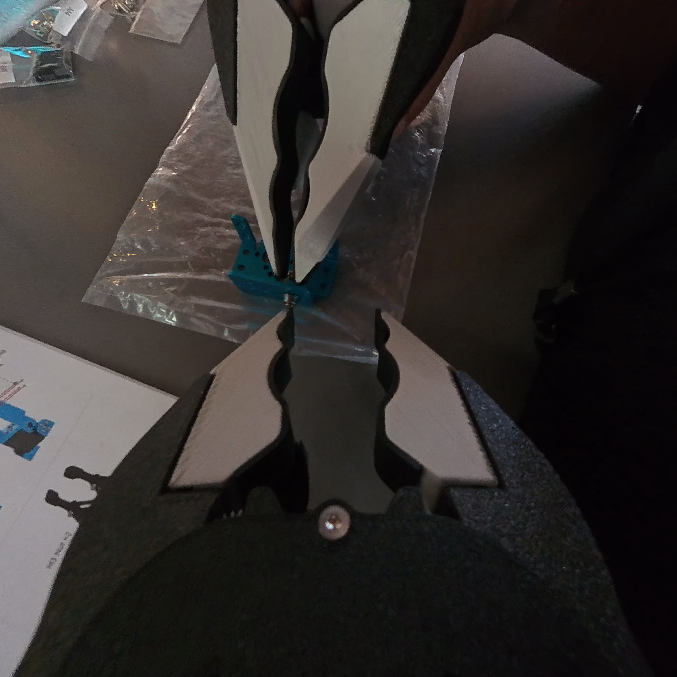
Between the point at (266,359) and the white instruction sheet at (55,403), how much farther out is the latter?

4.7 cm

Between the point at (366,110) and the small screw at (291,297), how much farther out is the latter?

5.6 cm

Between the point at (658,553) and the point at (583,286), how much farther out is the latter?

7.2 cm

